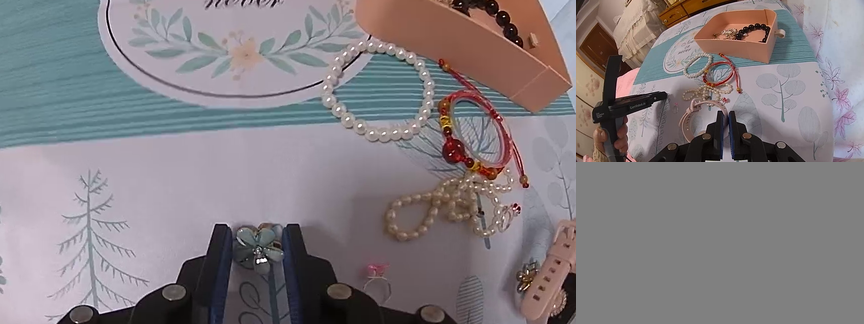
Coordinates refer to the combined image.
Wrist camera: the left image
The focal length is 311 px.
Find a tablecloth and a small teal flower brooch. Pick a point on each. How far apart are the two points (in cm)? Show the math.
Tablecloth: pixel (64, 144), depth ≈ 14.8 cm
Small teal flower brooch: pixel (258, 249), depth ≈ 13.5 cm
Offset in the image plane ≈ 11.8 cm
Depth offset = 14.8 - 13.5 = 1.3 cm
Total distance = sqrt(offset in the image plane^2 + depth offset^2) = sqrt(11.8^2 + 1.3^2) = 11.9 cm
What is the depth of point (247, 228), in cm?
13.8
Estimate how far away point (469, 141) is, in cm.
16.6
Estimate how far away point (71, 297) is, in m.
0.121
